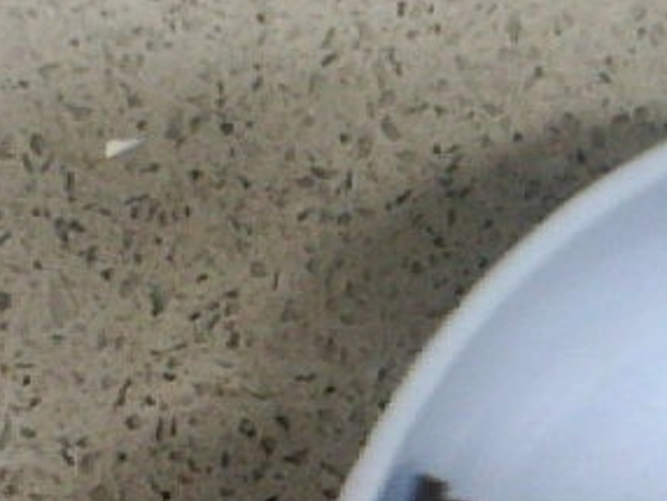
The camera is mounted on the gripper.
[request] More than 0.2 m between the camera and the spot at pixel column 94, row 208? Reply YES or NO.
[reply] NO
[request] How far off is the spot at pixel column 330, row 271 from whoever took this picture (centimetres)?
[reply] 16.1 cm
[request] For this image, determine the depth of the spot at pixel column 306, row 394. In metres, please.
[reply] 0.158 m
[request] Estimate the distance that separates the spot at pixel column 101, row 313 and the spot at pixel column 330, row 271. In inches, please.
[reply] 1.3 in
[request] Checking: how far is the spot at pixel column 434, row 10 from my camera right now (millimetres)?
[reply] 170 mm
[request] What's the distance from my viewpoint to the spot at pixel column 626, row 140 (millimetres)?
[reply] 168 mm
